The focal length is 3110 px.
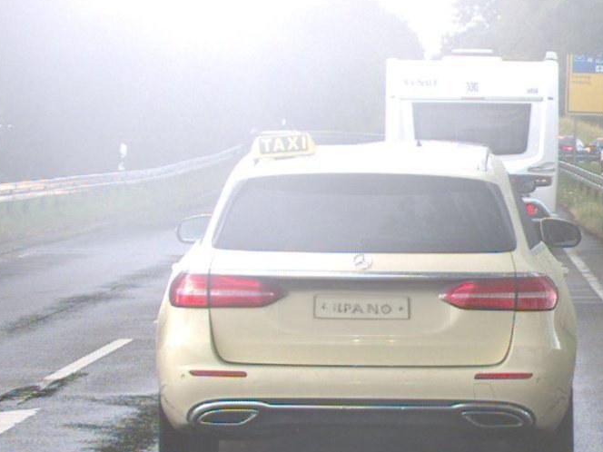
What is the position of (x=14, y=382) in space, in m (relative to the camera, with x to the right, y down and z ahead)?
(-1.76, 0.96, 19.35)

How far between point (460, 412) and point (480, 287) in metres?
0.52

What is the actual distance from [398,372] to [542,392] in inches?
23.5

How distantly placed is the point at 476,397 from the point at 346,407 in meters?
0.53

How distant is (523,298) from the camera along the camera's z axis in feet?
42.1

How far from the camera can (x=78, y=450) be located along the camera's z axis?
49.2ft

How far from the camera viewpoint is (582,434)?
13200 mm

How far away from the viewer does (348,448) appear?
12969mm

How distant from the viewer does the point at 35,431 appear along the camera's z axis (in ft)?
52.6

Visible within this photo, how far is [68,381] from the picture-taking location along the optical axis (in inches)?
763

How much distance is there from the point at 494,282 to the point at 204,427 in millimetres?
1338

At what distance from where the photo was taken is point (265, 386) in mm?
12777

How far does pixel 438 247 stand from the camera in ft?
42.3

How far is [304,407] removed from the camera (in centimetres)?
1273

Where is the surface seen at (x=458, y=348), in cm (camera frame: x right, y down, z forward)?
(65, 50, 1284)

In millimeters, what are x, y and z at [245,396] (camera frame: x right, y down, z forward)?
(-227, 691, 12777)
